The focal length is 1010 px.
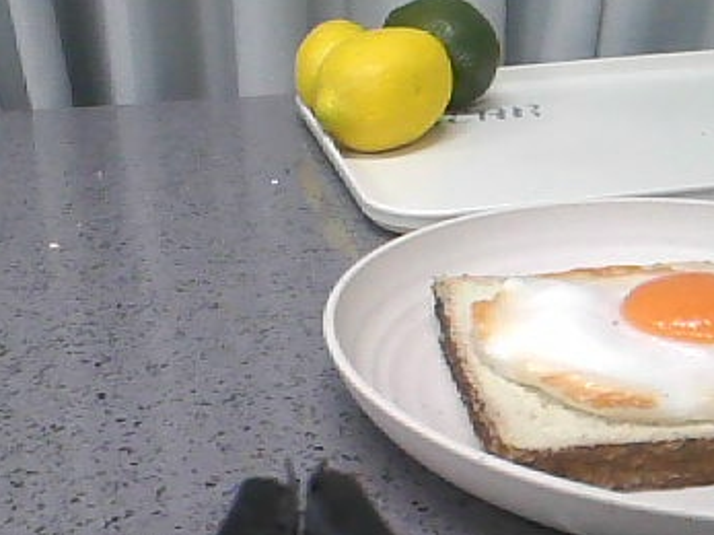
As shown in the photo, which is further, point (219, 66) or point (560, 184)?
point (219, 66)

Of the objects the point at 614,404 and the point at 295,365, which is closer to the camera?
the point at 614,404

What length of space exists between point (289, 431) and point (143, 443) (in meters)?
0.04

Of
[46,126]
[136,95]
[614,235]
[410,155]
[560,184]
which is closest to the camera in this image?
[614,235]

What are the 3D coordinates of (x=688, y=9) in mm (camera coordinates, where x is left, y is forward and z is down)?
(-241, 770, -188)

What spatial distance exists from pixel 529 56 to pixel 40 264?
44.6 centimetres

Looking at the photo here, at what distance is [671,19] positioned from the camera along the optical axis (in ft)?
2.50

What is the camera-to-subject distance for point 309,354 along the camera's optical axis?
334 mm

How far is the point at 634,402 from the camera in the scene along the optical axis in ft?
0.83

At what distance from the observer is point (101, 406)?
0.30 m

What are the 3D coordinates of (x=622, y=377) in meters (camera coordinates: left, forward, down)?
(-0.068, 0.264, 0.028)

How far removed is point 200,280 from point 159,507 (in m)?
0.15

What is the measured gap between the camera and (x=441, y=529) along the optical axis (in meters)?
0.24

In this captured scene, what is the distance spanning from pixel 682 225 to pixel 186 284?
18.6 centimetres

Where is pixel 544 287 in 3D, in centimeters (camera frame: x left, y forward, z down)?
(-5.6, 30.8, 0.6)

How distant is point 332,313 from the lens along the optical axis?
29.3 cm

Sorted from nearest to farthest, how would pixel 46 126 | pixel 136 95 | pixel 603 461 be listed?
pixel 603 461 → pixel 46 126 → pixel 136 95

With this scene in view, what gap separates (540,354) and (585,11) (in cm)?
51.0

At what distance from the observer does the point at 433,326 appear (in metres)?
0.34

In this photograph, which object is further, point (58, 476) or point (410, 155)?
point (410, 155)

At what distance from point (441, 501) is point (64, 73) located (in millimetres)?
520

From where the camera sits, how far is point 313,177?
20.33 inches

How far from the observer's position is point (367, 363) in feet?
0.98
